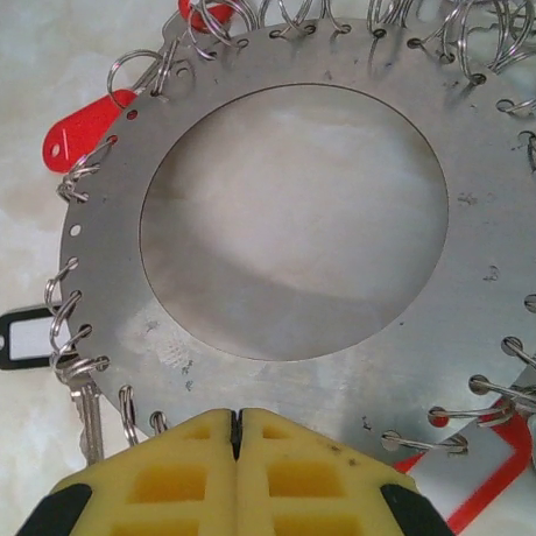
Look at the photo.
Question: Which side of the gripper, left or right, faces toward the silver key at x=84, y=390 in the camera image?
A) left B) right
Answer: A

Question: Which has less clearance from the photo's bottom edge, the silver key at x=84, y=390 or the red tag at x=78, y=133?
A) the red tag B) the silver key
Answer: B

